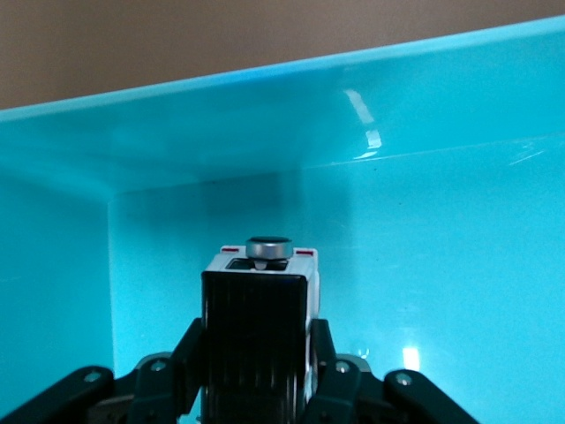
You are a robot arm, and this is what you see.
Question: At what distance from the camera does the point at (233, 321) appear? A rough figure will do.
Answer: 141 millimetres.

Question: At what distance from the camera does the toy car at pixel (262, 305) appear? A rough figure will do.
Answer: 140 millimetres.

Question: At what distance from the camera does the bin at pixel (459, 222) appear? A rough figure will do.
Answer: 202 millimetres.

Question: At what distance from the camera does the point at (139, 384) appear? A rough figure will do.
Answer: 107 millimetres.

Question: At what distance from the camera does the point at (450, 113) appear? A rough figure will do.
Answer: 162 millimetres.

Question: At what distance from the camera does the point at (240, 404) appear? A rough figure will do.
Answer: 140 millimetres.

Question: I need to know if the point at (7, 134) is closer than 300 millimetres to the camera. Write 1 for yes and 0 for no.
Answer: 1

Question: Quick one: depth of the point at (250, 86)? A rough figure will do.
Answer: 123 millimetres.

